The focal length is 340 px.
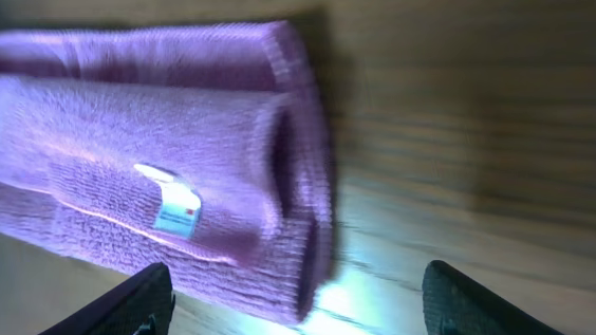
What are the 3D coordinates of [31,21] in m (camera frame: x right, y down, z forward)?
(-0.162, -0.088, 0.202)

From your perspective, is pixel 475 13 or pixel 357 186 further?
pixel 357 186

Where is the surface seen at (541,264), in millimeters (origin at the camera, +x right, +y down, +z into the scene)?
(79, 31, 111)

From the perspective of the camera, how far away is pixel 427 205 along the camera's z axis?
0.404 feet

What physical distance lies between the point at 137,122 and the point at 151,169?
0.021 meters

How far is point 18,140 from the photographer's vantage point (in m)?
0.186

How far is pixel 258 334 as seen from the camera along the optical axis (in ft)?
0.530

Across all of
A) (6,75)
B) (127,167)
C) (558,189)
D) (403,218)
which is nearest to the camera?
(558,189)

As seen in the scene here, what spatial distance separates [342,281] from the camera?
0.141 metres

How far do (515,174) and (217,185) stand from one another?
0.342 feet

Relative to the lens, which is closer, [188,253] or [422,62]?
[422,62]

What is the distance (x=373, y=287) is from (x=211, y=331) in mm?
90

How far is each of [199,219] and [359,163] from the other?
0.071 meters

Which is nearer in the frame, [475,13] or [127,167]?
[475,13]

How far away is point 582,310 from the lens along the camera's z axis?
0.355 ft

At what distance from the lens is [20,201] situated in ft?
0.683

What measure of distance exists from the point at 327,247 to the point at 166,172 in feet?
0.239

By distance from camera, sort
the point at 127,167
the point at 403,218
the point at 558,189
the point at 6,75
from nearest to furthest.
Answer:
1. the point at 558,189
2. the point at 403,218
3. the point at 127,167
4. the point at 6,75

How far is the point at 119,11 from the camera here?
0.564 ft

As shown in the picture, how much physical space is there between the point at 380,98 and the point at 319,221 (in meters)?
0.051

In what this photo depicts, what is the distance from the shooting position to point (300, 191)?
0.427 feet

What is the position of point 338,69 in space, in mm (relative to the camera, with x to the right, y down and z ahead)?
(15, -37, 130)

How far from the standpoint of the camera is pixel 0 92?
0.616 ft
